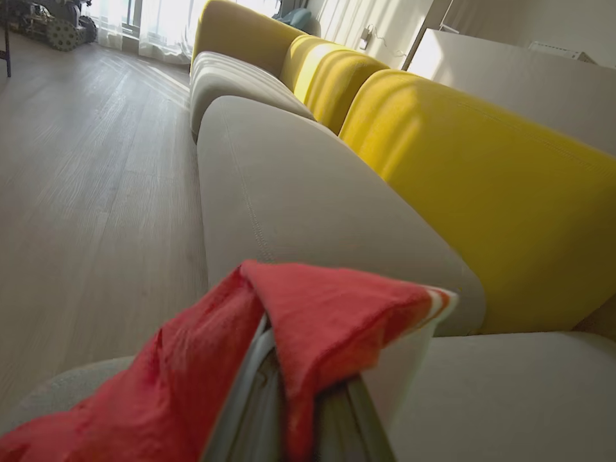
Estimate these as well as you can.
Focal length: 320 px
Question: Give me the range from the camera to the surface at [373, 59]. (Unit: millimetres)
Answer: Maybe 1544 millimetres.

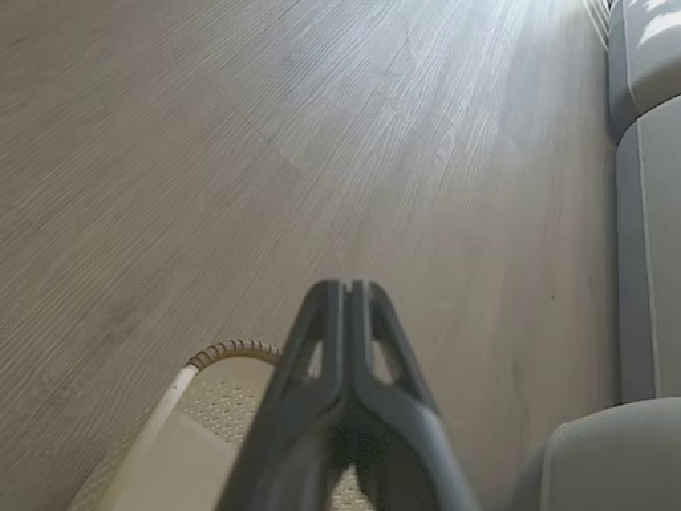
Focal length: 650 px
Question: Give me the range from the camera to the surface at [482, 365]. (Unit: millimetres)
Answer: Maybe 935 millimetres.

